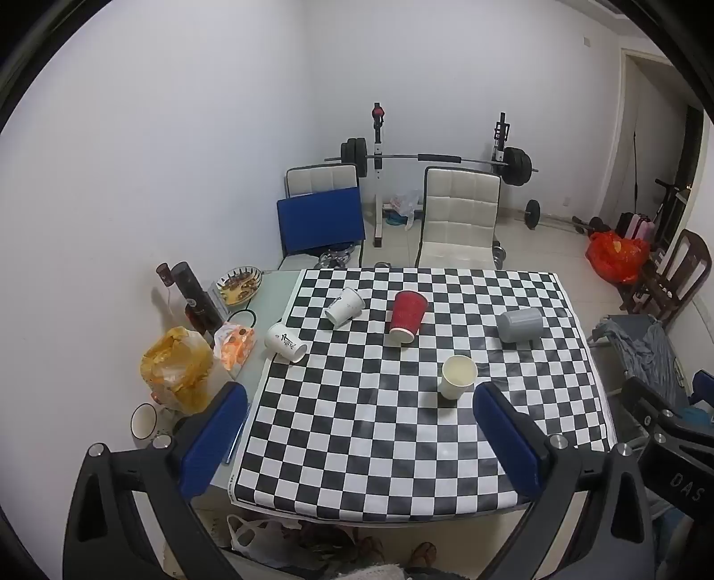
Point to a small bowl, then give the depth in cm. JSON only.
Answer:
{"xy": [144, 420], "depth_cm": 47.8}

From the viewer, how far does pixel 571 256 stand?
6.452 feet

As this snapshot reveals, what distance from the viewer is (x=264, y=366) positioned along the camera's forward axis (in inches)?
26.32

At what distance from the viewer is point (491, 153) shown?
1.948 metres

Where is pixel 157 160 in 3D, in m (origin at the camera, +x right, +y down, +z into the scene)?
(-0.536, -0.385, 0.516)

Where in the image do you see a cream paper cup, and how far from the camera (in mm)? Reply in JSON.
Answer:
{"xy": [458, 376], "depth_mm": 521}

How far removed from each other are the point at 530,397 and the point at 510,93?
235.2 cm

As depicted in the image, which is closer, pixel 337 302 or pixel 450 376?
pixel 450 376

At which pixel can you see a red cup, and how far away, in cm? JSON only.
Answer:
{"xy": [407, 316], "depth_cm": 66.0}

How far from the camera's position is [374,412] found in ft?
1.864

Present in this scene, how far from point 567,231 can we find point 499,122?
149.9cm

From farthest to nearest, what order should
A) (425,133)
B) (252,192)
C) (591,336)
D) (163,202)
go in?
1. (425,133)
2. (591,336)
3. (252,192)
4. (163,202)

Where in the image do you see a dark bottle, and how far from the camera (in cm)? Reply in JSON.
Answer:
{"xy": [197, 296], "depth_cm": 61.4}

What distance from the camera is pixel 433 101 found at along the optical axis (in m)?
1.679

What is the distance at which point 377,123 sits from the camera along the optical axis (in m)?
1.778

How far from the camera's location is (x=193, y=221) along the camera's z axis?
2.379 feet

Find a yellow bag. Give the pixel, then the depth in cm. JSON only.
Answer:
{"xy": [176, 368], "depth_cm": 40.4}

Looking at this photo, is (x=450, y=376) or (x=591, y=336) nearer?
(x=450, y=376)

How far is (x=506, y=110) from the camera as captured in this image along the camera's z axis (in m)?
1.616

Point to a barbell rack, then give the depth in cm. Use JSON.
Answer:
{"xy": [435, 157], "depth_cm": 183.5}

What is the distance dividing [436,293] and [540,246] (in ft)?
6.611

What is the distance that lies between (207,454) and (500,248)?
7.481ft

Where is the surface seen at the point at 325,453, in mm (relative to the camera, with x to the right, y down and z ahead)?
(-66, 313, 511)
